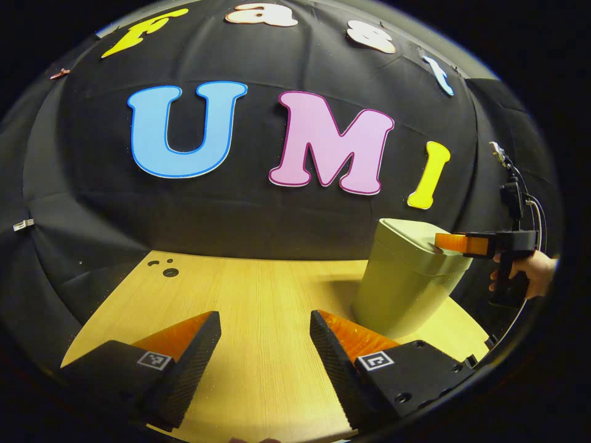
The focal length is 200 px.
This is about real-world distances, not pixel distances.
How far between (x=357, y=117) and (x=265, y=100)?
0.857 feet

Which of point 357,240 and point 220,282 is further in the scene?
point 357,240

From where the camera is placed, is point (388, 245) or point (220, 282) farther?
point (220, 282)

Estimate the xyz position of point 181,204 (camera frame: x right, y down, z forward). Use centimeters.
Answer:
(-32.6, -5.8, 49.6)

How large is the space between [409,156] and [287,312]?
0.666m

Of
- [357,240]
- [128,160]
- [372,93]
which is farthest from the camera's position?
[357,240]

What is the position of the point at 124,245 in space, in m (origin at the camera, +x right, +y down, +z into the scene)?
(-0.610, 0.095, 0.509)

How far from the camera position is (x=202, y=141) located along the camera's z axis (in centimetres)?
41.3

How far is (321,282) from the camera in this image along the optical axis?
0.611m

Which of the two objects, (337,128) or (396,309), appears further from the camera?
(337,128)

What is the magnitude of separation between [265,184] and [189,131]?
0.260 meters

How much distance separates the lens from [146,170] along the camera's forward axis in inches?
15.76

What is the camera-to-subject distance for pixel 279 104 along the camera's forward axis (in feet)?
1.386

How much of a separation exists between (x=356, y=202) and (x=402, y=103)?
44.1 centimetres

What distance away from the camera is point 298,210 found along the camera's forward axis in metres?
0.582

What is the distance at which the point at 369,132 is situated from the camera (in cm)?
49.9

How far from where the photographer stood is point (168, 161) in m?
0.409

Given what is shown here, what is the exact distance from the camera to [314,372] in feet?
0.919

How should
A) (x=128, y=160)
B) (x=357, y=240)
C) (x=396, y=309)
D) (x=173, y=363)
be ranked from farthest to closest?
(x=357, y=240), (x=128, y=160), (x=396, y=309), (x=173, y=363)

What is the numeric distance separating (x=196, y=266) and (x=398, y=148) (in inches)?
31.74

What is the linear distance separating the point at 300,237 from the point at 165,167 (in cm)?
47.2

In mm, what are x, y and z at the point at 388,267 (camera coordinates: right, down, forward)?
(197, 106, 368)

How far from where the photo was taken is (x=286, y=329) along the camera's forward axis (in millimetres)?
399
